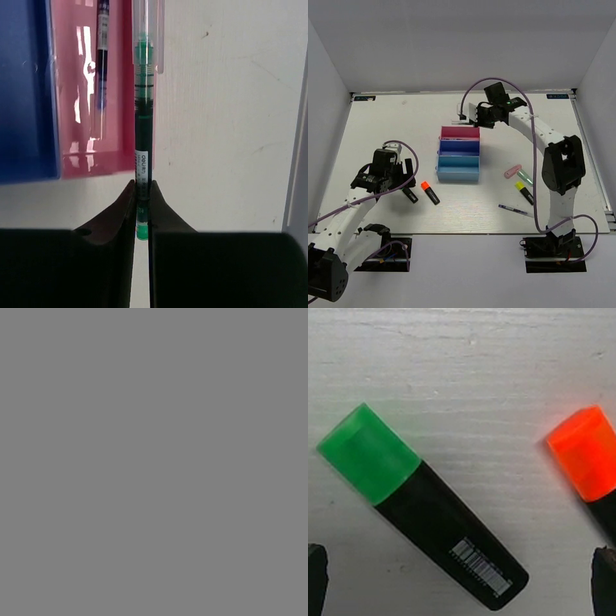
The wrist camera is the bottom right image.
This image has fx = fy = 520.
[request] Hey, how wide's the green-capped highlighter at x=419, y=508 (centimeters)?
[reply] It's about 2.6 centimeters across.
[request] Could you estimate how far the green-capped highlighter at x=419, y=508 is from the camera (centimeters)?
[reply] Looks like 20.7 centimeters.
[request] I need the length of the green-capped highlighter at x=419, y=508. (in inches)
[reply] close to 4.1 inches
